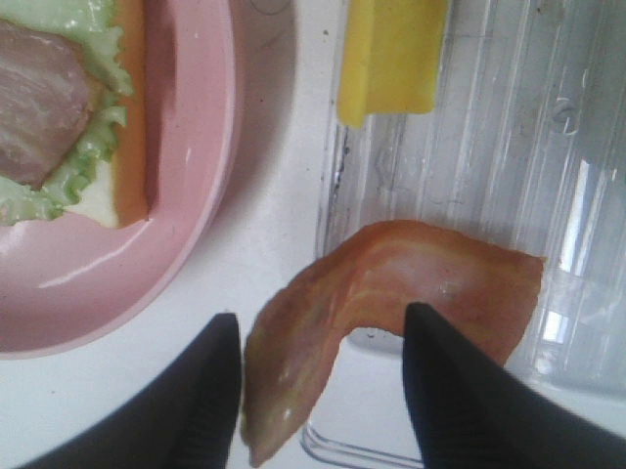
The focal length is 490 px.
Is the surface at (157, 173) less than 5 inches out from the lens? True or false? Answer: False.
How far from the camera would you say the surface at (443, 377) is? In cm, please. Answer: Approximately 9.0 centimeters.
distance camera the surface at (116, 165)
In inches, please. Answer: It's about 6.3 inches away.
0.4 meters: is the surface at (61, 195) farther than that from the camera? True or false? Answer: False.
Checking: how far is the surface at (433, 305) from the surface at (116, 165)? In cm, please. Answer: Somewhere around 11.3 centimeters.
